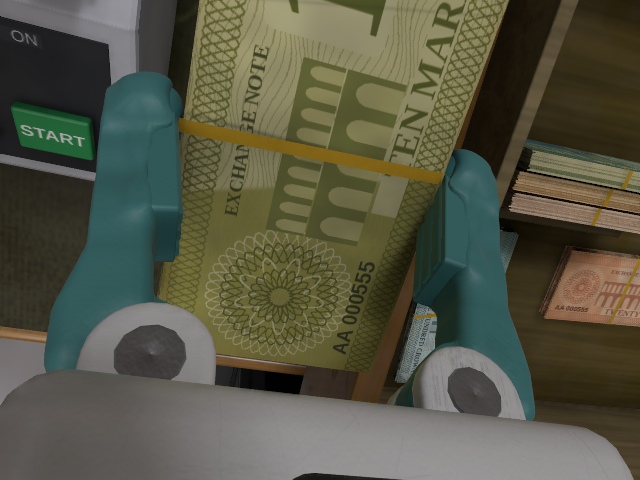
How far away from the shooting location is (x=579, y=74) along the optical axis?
33.2cm

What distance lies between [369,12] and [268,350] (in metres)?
0.09

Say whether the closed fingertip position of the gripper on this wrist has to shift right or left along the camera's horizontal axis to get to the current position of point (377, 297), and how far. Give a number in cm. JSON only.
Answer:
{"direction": "right", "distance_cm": 1.8}

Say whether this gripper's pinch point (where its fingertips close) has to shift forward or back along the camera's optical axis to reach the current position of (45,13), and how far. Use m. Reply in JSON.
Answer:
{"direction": "forward", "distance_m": 0.075}

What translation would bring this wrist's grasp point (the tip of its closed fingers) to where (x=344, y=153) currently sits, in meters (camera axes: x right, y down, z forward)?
(0.008, 0.003, -0.012)

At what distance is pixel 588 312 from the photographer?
0.41 m

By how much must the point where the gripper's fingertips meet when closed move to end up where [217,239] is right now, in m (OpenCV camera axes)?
(-0.023, 0.023, -0.006)

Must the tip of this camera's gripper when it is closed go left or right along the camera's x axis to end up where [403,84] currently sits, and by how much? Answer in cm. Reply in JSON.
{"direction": "right", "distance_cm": 2.1}

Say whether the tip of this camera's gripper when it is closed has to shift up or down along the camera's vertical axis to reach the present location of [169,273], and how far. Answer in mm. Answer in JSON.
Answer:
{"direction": "down", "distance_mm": 32}

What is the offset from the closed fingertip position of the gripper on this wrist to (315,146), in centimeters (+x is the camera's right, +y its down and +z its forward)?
(0.2, 0.2, -1.3)

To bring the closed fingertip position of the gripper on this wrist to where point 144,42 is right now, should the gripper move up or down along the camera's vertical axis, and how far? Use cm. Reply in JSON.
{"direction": "up", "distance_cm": 7.0}

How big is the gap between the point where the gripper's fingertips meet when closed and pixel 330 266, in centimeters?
3.1

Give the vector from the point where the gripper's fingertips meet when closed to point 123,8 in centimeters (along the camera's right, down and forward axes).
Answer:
(-8.1, -7.5, 7.7)

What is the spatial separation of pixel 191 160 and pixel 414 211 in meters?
0.06

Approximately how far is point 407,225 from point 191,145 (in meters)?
0.06

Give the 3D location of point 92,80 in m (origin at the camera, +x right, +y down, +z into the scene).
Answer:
(-0.107, -0.075, 0.219)

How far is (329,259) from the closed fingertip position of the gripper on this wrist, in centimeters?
2.9

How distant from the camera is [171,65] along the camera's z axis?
0.997 feet

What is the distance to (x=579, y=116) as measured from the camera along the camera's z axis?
0.34m

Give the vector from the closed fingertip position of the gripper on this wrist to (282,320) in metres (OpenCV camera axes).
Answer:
(-0.008, 0.045, 0.007)
